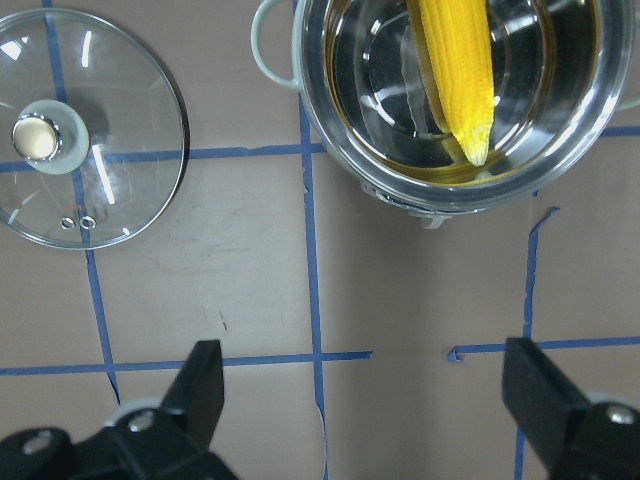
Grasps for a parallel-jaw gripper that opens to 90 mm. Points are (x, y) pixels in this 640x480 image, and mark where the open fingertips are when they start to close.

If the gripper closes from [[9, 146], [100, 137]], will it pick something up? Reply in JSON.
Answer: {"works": true}

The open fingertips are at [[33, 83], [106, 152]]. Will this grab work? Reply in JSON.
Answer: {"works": false, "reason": "slips"}

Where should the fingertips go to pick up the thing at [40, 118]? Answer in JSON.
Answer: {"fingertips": [[17, 103], [91, 169]]}

